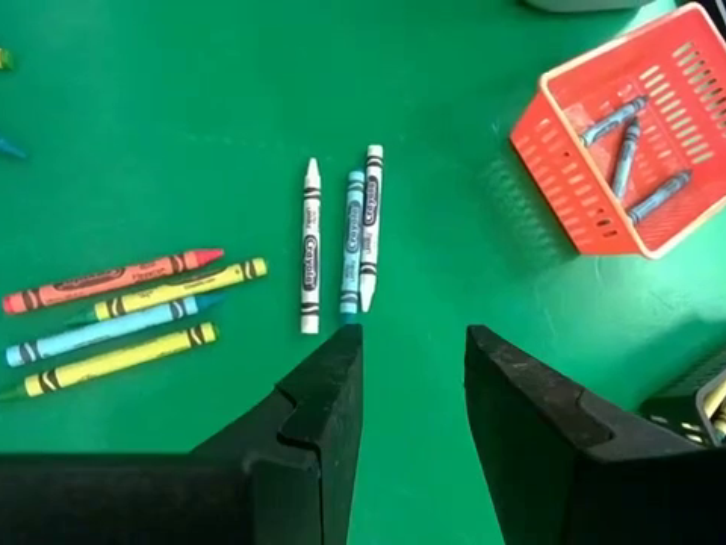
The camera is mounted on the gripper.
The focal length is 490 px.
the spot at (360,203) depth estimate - 10.4 inches
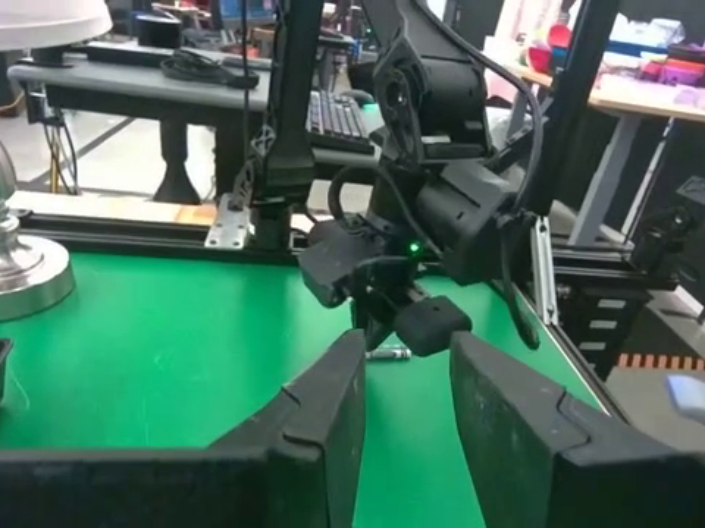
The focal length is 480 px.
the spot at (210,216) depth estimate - 29.7 inches
